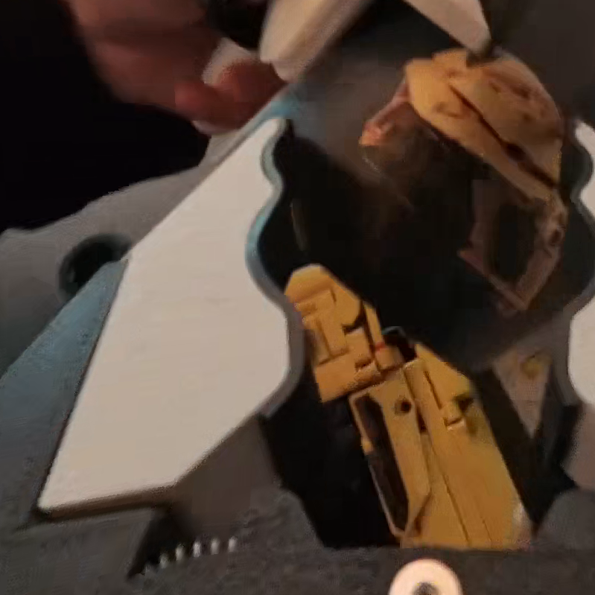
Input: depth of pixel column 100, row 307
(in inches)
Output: 3.7
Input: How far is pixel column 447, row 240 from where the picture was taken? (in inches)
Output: 5.5
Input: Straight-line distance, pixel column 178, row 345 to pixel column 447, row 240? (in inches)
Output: 3.0
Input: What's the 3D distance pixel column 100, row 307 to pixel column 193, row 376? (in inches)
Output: 0.8
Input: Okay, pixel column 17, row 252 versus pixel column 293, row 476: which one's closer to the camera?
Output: pixel column 293, row 476
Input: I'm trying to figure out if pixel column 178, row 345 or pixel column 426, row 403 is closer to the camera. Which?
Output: pixel column 178, row 345
